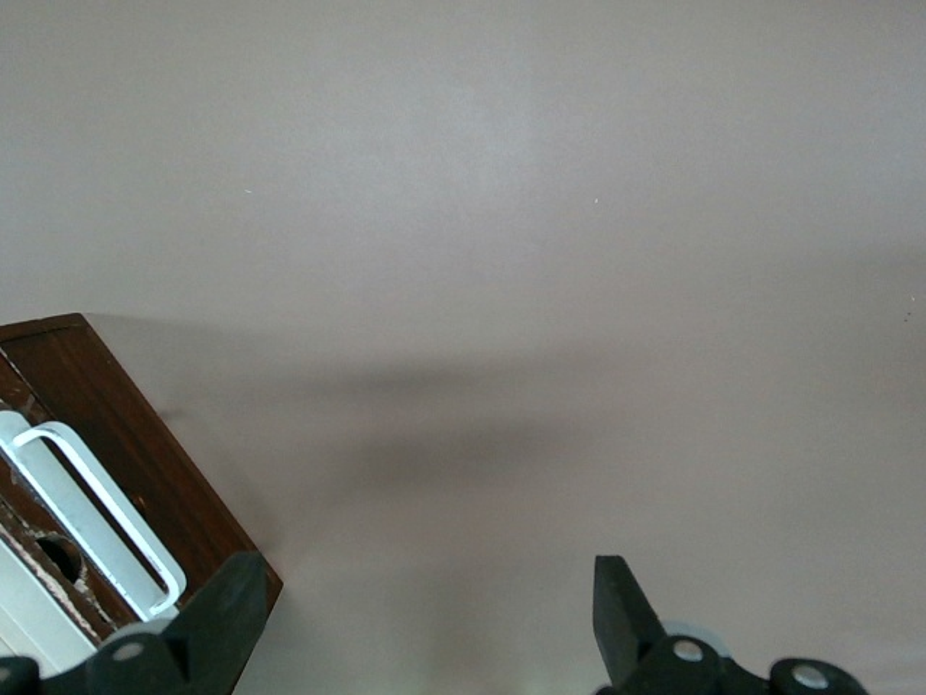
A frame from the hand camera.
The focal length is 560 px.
Query: Suppose you drive the end effector forward by 16 cm. Would you still come up short of the white handle at (31, 456)?
Result: yep
Query: Estimate the left/right move needed to align the gripper with the white handle at (31, 456).
Result: left: 30.2 cm
